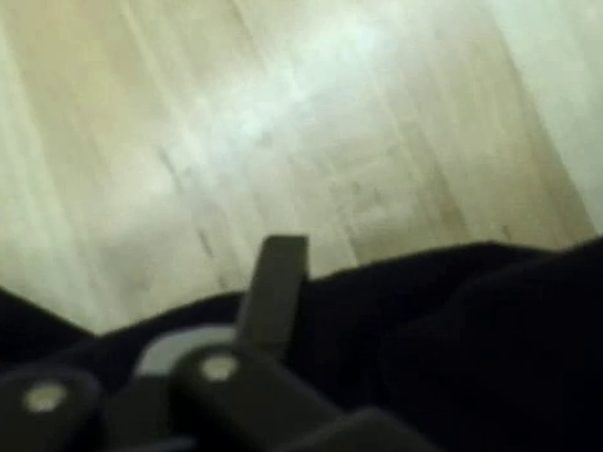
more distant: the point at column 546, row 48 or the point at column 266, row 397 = the point at column 546, row 48
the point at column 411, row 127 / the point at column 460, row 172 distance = 1.6 cm
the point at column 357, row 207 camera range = 22.3 cm
